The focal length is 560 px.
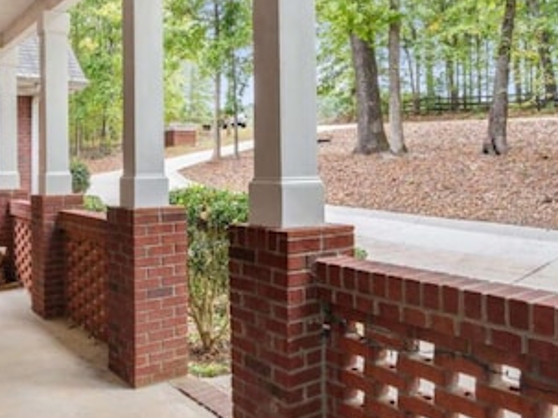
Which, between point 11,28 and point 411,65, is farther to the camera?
point 411,65

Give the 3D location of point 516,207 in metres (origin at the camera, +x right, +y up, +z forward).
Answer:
(3.56, 0.07, 9.63)

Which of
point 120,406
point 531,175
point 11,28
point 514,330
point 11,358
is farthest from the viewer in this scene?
point 531,175

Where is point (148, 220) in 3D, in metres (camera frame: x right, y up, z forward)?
(-0.79, -0.07, 3.28)

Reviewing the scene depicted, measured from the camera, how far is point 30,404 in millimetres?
2982

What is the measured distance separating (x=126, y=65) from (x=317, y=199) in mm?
1749

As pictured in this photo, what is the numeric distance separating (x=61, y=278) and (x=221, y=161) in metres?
12.7

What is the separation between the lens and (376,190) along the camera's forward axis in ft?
37.1

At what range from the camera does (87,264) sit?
4.23 meters

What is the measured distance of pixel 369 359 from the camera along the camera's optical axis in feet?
7.32

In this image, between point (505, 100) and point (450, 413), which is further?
point (505, 100)

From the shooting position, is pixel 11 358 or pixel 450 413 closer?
pixel 450 413

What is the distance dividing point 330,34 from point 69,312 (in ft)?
31.1

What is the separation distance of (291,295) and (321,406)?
488 mm

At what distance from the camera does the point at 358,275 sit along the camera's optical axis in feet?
7.18

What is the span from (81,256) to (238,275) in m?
2.28

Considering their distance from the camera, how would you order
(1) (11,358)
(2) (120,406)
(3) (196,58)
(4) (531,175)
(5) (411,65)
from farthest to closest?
(5) (411,65) > (3) (196,58) > (4) (531,175) > (1) (11,358) > (2) (120,406)

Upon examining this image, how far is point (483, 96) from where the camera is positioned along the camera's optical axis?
19.3 m

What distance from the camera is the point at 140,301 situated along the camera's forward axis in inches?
129

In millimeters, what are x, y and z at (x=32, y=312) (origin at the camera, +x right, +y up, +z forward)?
(-2221, -935, 4797)

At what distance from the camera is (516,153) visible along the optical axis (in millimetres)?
12230

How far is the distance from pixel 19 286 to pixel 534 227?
23.2 ft

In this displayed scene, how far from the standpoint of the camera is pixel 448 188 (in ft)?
35.2
